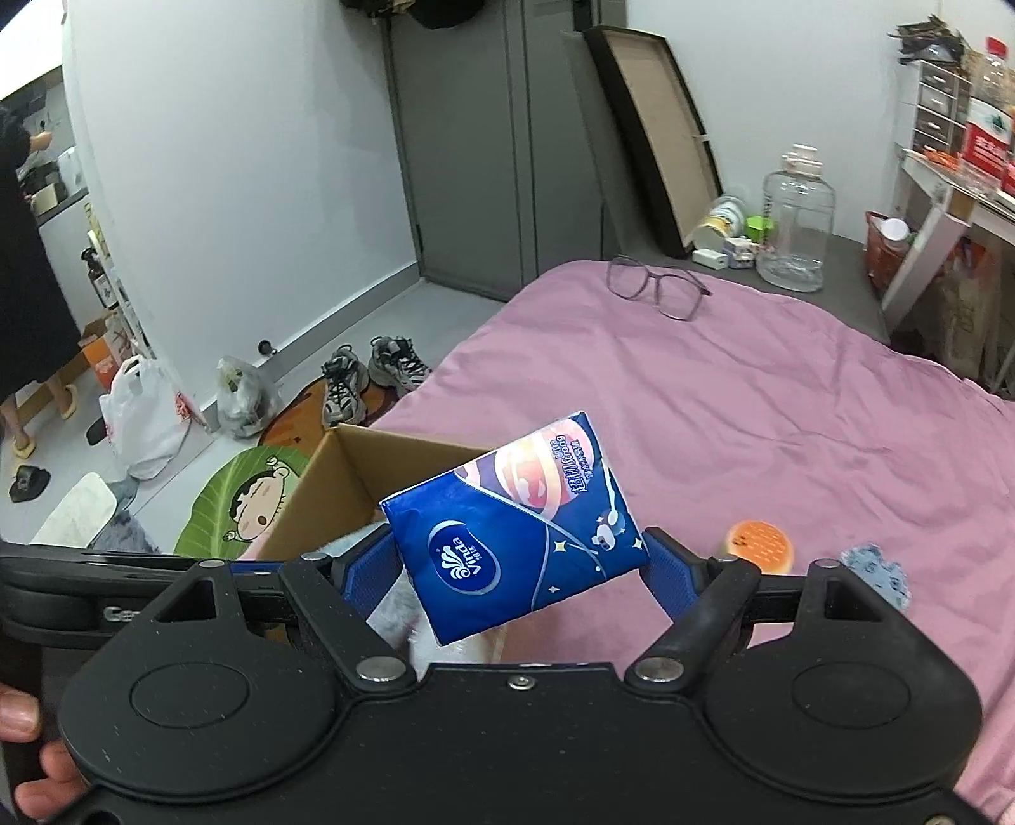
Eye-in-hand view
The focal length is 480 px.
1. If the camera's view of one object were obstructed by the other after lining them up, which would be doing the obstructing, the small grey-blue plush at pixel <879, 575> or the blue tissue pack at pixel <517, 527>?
The blue tissue pack.
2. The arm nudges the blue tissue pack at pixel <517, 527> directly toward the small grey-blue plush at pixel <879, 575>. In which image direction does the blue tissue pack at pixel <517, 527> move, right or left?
Right.
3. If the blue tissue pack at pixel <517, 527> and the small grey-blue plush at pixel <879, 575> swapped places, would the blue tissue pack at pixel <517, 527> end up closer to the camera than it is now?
No.
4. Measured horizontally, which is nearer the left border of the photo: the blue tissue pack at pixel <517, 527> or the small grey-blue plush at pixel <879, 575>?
The blue tissue pack.
